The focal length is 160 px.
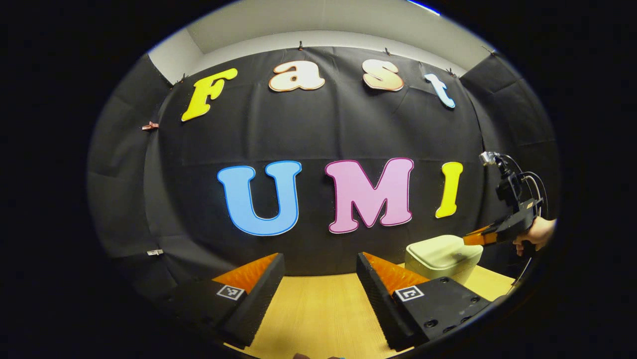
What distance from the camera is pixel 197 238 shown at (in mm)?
549

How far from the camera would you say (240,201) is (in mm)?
546

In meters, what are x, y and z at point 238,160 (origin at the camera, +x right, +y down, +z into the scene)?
(-0.307, -0.100, 0.542)

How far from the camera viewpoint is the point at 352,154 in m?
0.576

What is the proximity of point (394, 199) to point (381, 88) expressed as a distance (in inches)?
22.00

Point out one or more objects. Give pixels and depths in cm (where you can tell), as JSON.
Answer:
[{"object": "cream desktop bin", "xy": [442, 257], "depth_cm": 27.5}, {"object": "wooden table", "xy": [318, 314]}]

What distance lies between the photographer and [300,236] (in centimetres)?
59.3

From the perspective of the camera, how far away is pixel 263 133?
54.8 centimetres

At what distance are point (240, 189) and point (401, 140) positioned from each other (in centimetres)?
67.4

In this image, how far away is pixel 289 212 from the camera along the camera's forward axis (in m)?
0.565

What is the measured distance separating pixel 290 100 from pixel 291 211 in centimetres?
48.9

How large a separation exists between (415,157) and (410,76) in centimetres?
52.5

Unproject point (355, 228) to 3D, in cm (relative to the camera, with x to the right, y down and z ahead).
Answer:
(14.0, 19.9, 59.0)

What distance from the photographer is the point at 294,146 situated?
560 mm

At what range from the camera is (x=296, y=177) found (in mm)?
571
